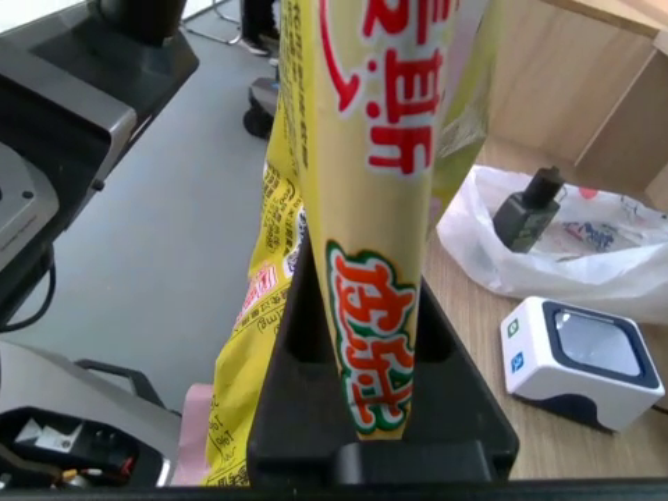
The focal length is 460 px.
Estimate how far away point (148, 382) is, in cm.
108.7
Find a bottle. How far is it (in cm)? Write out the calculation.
Location: (523, 216)
Opposite edges: (502, 243), (559, 174)
Size in the image = √((559 − 502)² + (243 − 174)²) = 89 px
Real size ≈ 9.6 cm
Distance = focal length × real size / size in the image = 460 × 9.6 / 89 = 49.6 cm
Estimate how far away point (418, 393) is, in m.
0.072
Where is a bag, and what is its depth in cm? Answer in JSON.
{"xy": [619, 259], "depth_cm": 52.2}
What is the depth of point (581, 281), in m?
0.499
